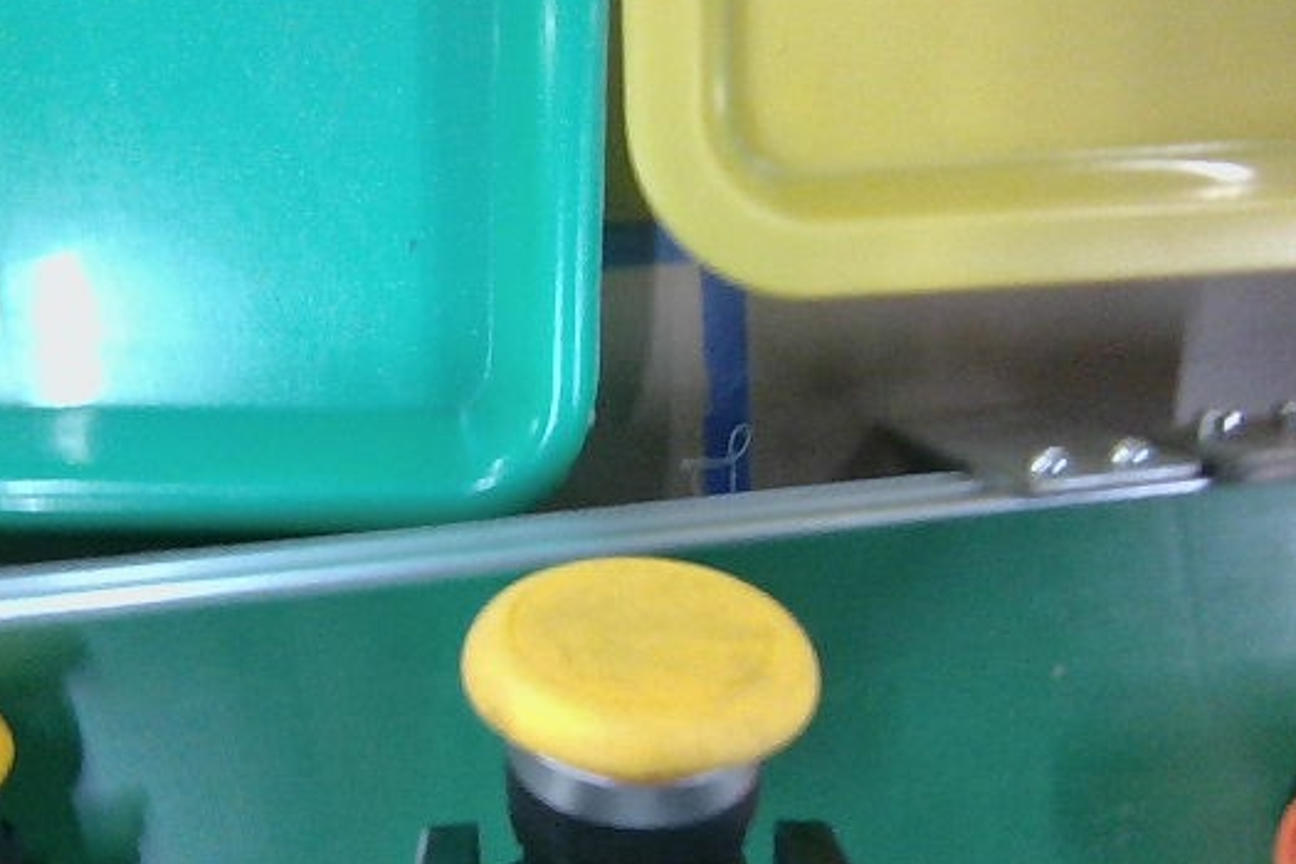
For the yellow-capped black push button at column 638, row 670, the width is 3.7 cm.
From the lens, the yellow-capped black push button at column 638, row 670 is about 11.7 cm away.
